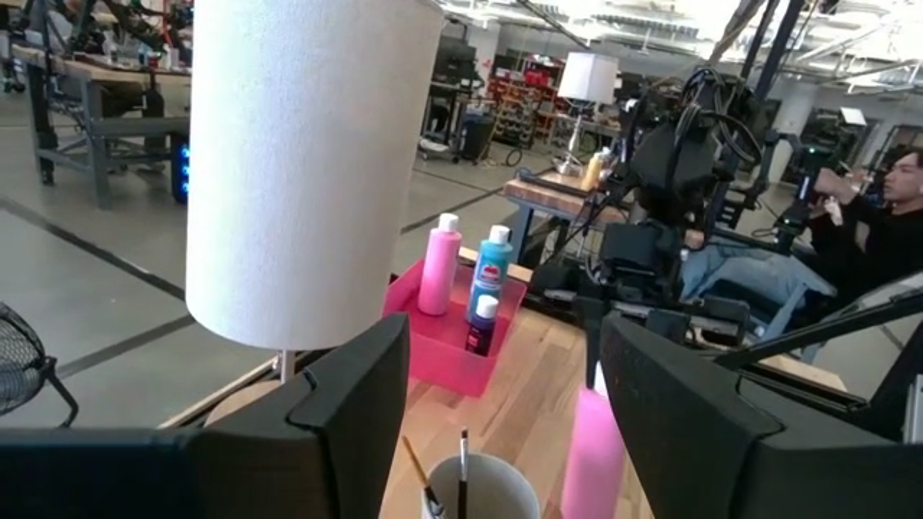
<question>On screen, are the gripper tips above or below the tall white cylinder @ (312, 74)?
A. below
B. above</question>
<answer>A. below</answer>
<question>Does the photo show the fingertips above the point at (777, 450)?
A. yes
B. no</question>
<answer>A. yes</answer>
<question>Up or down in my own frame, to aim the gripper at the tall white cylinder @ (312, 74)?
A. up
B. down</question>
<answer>A. up</answer>
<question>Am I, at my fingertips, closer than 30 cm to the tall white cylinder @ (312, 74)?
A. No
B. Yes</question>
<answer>B. Yes</answer>
